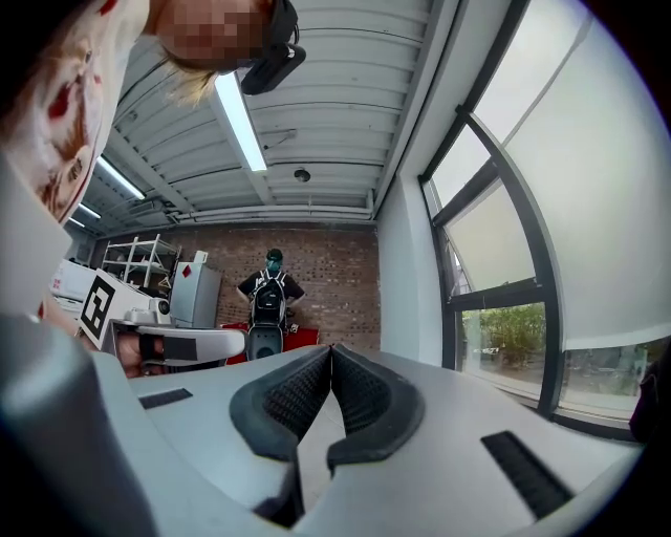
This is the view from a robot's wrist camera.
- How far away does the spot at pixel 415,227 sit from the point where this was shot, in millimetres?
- Depth: 1477mm.
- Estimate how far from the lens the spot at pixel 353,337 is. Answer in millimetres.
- About 2253mm from the camera.
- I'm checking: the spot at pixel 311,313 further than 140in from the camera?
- No.
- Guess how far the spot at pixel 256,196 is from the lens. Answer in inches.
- Its depth is about 97in.
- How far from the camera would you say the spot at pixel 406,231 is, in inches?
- 62in from the camera.
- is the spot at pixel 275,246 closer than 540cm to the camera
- Yes.
